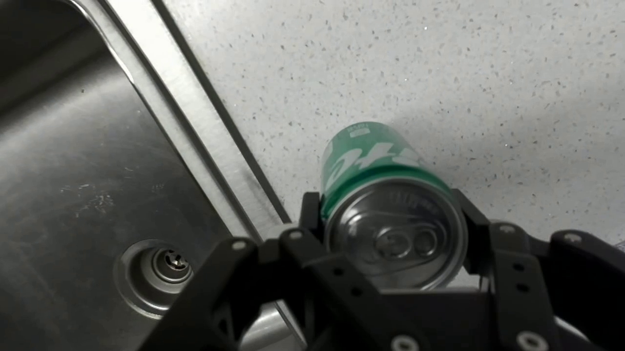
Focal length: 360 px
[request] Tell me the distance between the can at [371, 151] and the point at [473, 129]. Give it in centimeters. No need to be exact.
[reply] 14 cm
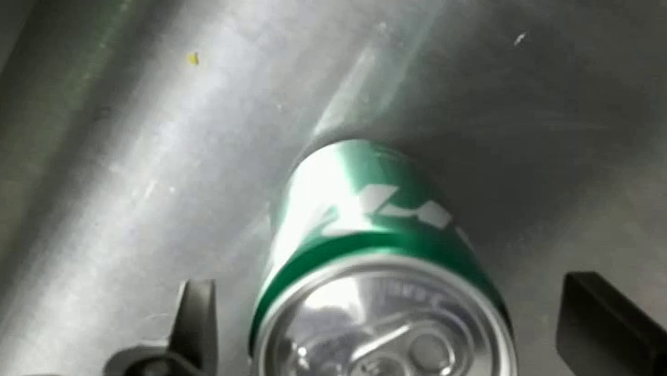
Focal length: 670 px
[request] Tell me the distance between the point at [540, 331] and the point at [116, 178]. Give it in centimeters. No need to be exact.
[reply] 16 cm
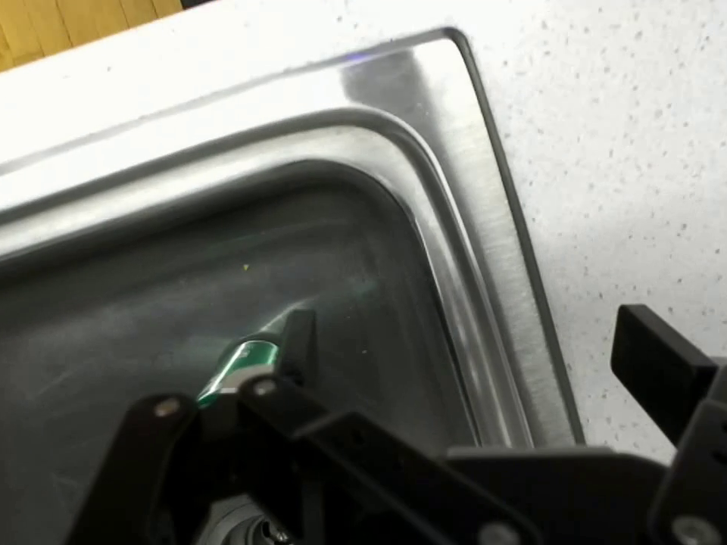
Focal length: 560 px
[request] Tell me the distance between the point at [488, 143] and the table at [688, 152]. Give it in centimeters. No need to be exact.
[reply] 10 cm
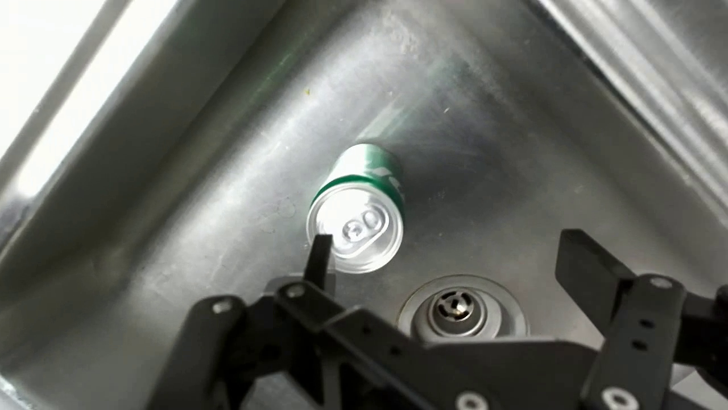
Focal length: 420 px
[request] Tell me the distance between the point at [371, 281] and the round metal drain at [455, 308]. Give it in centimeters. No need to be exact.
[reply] 9 cm
